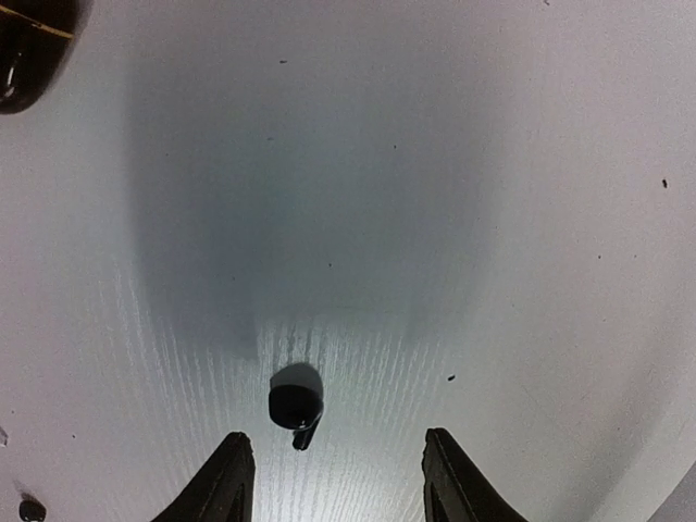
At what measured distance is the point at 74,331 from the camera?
0.11 metres

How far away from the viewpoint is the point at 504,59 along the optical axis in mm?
94

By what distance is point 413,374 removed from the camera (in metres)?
0.13

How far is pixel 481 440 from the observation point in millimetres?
143

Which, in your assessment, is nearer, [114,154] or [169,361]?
[114,154]

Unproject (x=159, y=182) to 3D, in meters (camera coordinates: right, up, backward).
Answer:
(-0.052, 0.023, -0.097)

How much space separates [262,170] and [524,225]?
0.275 ft

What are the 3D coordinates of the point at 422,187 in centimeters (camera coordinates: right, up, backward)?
(2.4, 2.1, -10.5)

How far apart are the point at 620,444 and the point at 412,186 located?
0.694ft

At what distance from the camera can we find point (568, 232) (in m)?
0.12

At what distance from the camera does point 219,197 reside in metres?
0.10

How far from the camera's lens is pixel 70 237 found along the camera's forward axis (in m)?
0.10

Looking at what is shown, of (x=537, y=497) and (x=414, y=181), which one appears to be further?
(x=537, y=497)

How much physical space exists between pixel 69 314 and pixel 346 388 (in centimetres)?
10.2

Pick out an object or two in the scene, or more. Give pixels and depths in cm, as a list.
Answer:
- worktop (457, 196): 10.7 cm
- black earbud (295, 406): 11.6 cm

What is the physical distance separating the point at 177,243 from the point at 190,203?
0.01 meters

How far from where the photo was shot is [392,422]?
13.3 cm

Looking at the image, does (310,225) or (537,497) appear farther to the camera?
(537,497)
